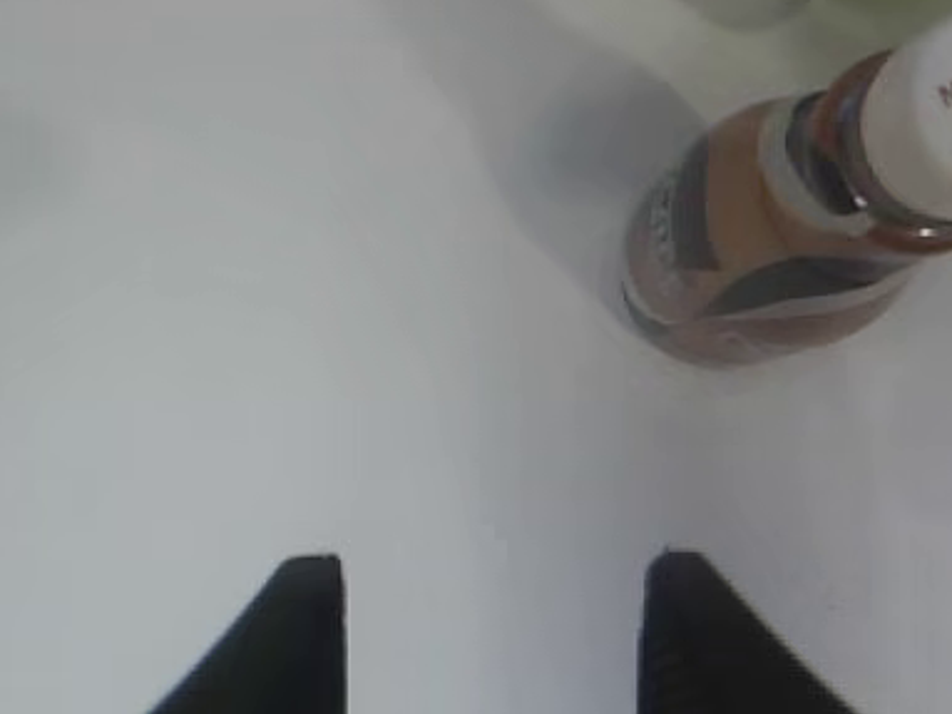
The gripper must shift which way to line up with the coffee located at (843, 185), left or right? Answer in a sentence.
To line up with the coffee located at (843, 185), the gripper must shift right.

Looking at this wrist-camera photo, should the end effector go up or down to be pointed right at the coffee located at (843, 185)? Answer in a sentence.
Per the wrist feed, pointing the jaws at the coffee located at (843, 185) needs a move up.

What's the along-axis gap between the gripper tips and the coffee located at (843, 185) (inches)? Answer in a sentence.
Along the gripper's pointing direction, the coffee located at (843, 185) lies ahead of the fingertips by 4.5 inches.

